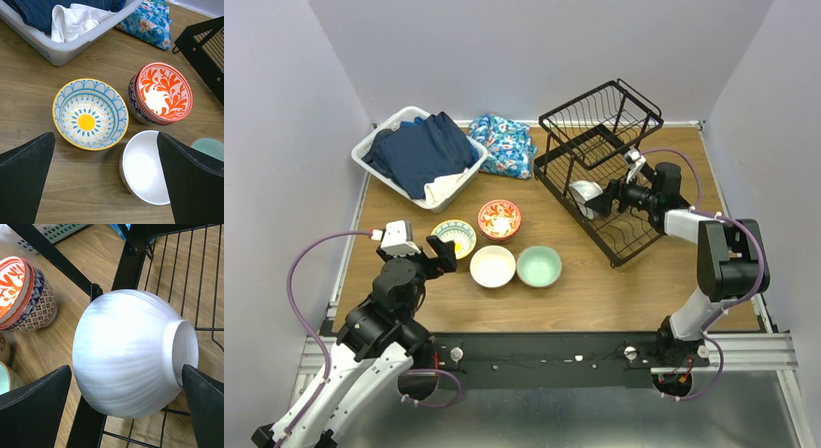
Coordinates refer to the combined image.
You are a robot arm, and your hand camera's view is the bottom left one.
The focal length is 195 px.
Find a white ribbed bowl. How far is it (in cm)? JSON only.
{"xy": [127, 352], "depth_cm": 12.1}
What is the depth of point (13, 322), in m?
0.28
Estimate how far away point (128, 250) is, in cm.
23.7
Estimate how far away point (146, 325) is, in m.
0.13
